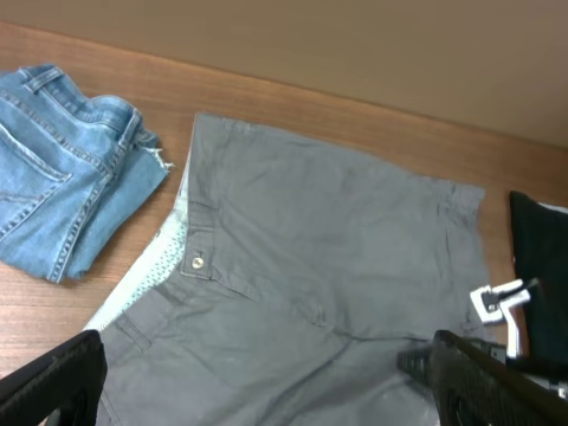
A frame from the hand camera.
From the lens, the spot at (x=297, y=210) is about 586 millimeters away.
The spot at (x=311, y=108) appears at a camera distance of 676 millimeters.
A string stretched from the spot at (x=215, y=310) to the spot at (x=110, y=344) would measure 130 millimeters.
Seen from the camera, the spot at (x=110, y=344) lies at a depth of 438 millimeters.
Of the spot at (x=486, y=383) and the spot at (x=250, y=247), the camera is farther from the spot at (x=250, y=247).
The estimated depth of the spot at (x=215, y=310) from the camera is 491 millimeters.
